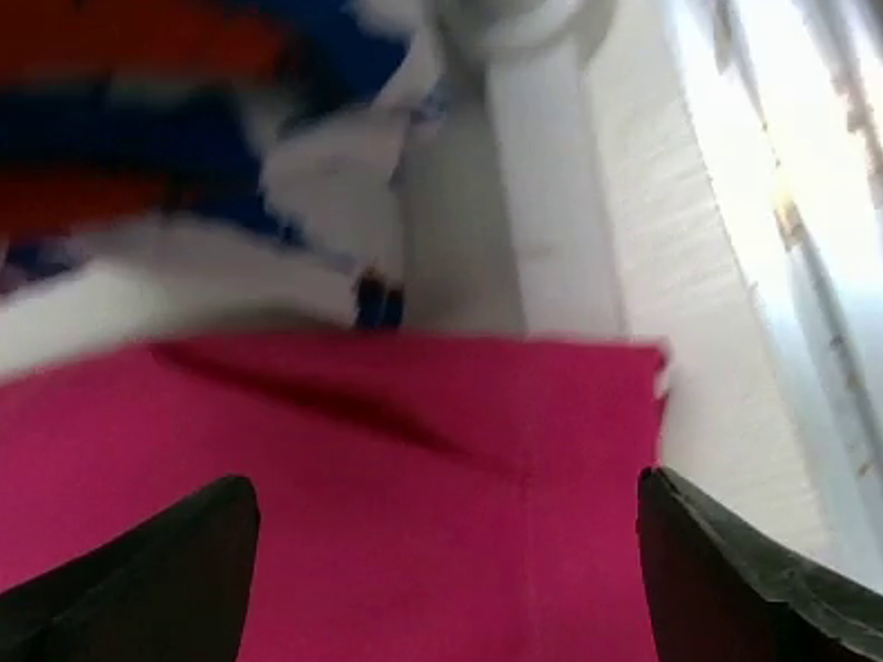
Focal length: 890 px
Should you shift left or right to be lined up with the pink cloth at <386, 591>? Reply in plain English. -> Left!
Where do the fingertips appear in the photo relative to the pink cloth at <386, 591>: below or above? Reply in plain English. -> The fingertips appear above the pink cloth at <386, 591> in the photo.
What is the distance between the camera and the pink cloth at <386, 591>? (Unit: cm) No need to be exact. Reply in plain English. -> The camera is 29 cm from the pink cloth at <386, 591>.
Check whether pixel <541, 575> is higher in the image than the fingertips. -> No.
